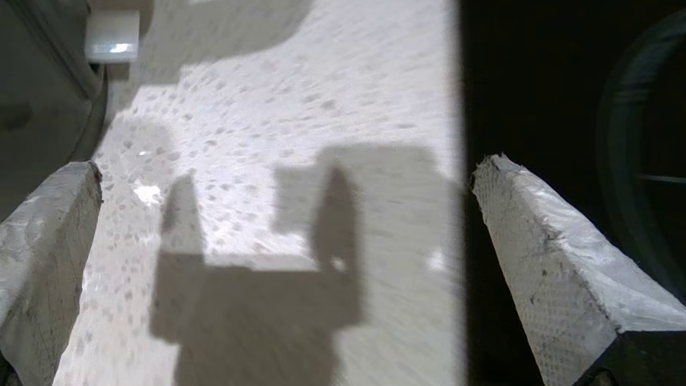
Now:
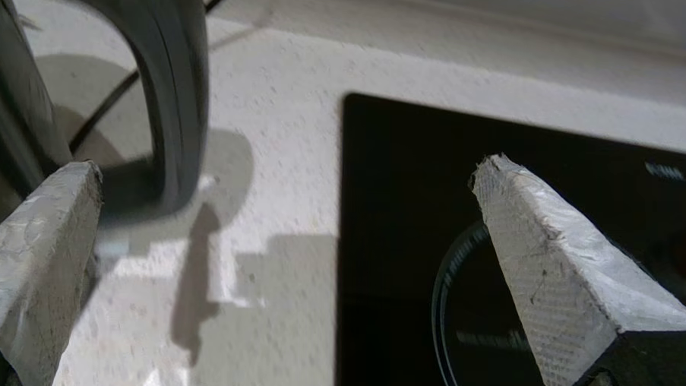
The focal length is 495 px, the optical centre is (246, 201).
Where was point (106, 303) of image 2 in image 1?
[128, 146]
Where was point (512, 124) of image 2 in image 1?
out of view
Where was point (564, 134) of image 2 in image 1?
out of view
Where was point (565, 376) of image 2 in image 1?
on the gripper
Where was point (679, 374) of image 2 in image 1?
on the gripper
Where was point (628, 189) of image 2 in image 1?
out of view
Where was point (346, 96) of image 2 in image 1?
out of view
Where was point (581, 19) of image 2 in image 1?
out of view
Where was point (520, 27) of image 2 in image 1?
out of view
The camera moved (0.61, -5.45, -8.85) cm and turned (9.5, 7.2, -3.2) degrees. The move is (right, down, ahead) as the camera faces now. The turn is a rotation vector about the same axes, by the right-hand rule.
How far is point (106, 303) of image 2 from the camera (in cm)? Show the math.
Match in image 1: (128, 146)
Lens distortion: small
Without the rotation = (128, 146) rotated by (-9.5, -7.2, 3.2) degrees = (62, 219)
Shift in y = 219 - 303 = -84 px
Pixels from centre = 219 - 201 = 18 px
Depth = (focal length * move down - pixels from centre * move ahead) / shift = (495 * (-5.45) - 18 * (-8.85)) / (-84) = (-2697.75 - (-159.3)) / (-84) = -2538.45 / (-84) = 30.2 cm
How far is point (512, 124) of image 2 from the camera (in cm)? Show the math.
Match in image 1: out of view, so can't triangulate
Estimated depth ≈ 41.0 cm
